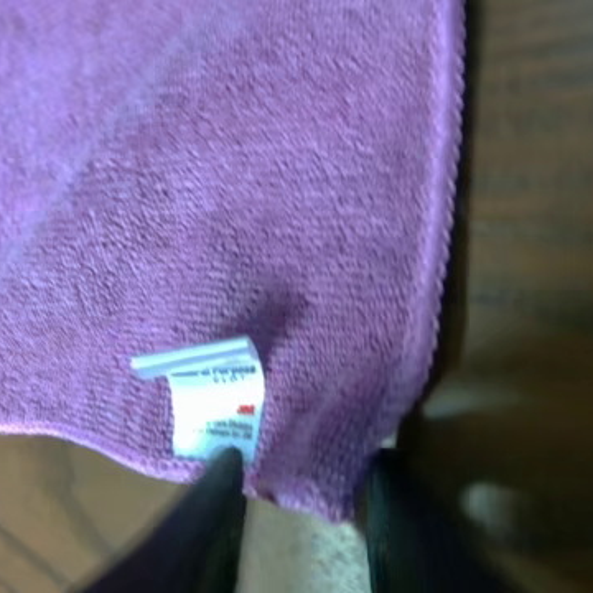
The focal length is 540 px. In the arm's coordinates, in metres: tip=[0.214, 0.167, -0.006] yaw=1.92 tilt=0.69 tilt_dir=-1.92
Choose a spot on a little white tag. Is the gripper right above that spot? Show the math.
Little white tag: pixel (214, 371)
Where the gripper would land: (305, 490)
Offset right in the image ≈ -0.024 m
Offset up in the image ≈ 0.018 m
Image right, in the arm's axes = (cos(yaw), sin(yaw)) = (cos(1.92), sin(1.92)) = (-0.342, 0.940)
Image up, in the arm's axes = (-sin(yaw), cos(yaw)) = (-0.940, -0.342)
Move = offset right × image right + offset up × image up = -0.024 × (-0.342, 0.940) + 0.018 × (-0.940, -0.342) = (-0.009, -0.029) m
Goal = tip + move = (0.214, 0.167) + (-0.009, -0.029) = (0.205, 0.138) m
Length of the move = √((-0.009)² + (-0.029)²) = 0.030 m
Lined up (within 0.02 m)? 0.030 ≥ 0.02, so no
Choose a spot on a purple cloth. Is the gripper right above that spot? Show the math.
Purple cloth: pixel (119, 180)
Where the gripper would land: (305, 490)
Offset right in the image ≈ -0.053 m
Offset up in the image ≈ 0.061 m
Image right, in the arm's axes = (cos(yaw), sin(yaw)) = (cos(1.92), sin(1.92)) = (-0.342, 0.940)
Image up, in the arm's axes = (-sin(yaw), cos(yaw)) = (-0.940, -0.342)
Move = offset right × image right + offset up × image up = -0.053 × (-0.342, 0.940) + 0.061 × (-0.940, -0.342) = (-0.039, -0.071) m
Goal = tip + move = (0.214, 0.167) + (-0.039, -0.071) = (0.175, 0.096) m
Length of the move = √((-0.039)² + (-0.071)²) = 0.081 m
Lined up (within 0.02 m)? 0.081 ≥ 0.02, so no
